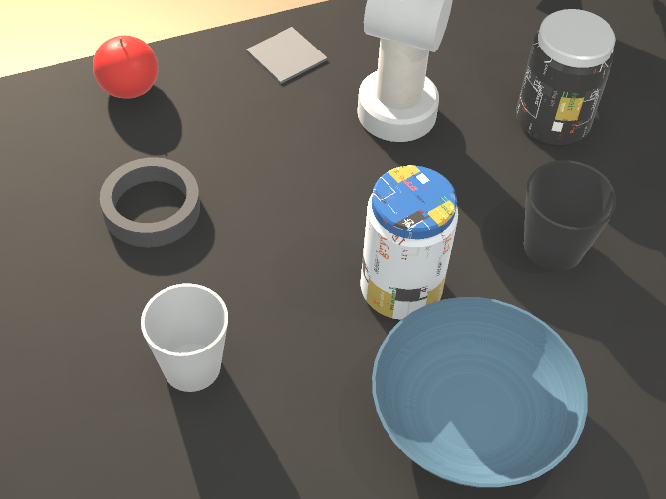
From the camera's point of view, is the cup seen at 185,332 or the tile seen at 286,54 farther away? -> tile
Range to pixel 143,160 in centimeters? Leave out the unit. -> 106.1
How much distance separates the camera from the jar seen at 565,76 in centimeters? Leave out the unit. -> 104.2
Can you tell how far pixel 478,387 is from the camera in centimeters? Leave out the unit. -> 93.2
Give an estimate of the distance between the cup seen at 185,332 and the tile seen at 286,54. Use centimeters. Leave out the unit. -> 41.0
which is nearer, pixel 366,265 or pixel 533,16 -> pixel 366,265
